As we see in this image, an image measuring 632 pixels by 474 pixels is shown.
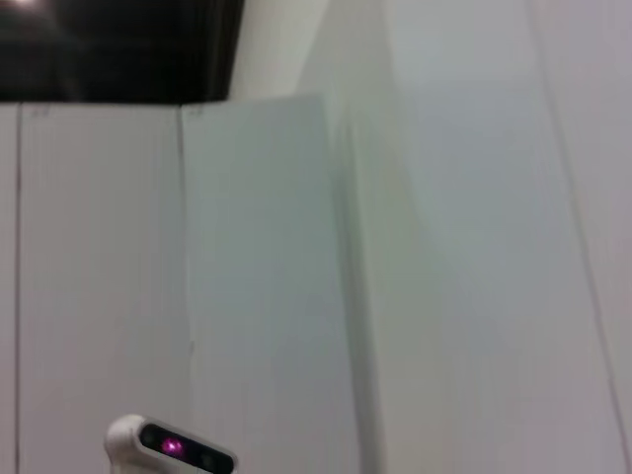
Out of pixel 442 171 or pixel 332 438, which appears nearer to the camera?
pixel 442 171

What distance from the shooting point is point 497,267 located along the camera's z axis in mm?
682

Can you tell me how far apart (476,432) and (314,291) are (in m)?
0.433

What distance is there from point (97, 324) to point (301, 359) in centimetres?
38.0

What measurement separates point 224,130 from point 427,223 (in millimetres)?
502

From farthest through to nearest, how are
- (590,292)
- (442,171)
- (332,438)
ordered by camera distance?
1. (332,438)
2. (442,171)
3. (590,292)

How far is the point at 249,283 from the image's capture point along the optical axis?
111.2 cm

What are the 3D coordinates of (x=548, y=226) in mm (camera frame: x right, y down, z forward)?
(224, -12, 598)

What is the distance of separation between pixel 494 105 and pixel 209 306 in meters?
0.658

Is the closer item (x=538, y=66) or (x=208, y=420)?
(x=538, y=66)

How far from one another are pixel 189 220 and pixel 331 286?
0.295 m

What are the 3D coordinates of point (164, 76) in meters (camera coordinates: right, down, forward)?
(-1.056, -1.083, 4.016)

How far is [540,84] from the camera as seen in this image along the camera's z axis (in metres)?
0.592

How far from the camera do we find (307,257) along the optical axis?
1115 mm

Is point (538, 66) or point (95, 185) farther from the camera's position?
point (95, 185)

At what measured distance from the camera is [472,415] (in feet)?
2.498

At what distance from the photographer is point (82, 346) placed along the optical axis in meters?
1.096

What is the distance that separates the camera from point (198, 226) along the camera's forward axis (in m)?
1.124

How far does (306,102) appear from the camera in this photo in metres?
1.160

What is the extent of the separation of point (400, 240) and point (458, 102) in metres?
0.247

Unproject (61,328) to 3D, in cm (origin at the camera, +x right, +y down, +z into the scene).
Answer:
(-47.5, 16.3, 109.8)

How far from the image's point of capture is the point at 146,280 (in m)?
1.116

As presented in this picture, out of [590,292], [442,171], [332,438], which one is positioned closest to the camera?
[590,292]
